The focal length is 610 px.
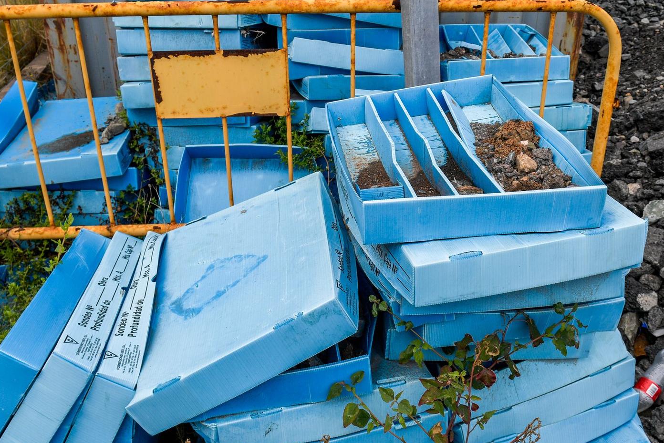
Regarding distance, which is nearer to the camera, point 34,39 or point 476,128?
point 476,128

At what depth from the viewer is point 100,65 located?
4.53m

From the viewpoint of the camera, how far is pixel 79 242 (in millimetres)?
2417

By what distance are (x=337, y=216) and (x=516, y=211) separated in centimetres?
82

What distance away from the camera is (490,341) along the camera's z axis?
6.20 ft

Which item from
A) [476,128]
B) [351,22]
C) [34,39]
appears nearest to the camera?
[476,128]

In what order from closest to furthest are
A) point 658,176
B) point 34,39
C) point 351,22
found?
point 351,22 < point 658,176 < point 34,39

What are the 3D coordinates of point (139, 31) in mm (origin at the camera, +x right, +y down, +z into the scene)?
(-1098, -1086, 3538)

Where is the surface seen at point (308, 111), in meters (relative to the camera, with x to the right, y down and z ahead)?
(-0.13, -0.63, 3.51)

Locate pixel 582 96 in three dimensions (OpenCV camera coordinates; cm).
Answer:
(195, -97, 466)

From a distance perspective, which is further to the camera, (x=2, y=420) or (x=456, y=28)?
(x=456, y=28)

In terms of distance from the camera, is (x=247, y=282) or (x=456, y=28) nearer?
(x=247, y=282)

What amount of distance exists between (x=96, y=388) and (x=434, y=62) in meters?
1.85

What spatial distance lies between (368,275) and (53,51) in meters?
3.38

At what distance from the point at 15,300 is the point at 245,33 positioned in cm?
188

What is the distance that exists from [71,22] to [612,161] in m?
3.70

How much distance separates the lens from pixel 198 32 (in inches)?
140

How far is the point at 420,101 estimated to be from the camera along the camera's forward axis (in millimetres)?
2502

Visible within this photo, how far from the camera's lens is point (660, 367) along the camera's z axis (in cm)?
259

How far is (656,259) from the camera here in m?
2.97

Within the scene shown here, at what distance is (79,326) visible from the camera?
2081mm

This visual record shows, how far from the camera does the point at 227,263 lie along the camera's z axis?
2330mm

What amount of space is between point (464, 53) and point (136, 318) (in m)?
2.39
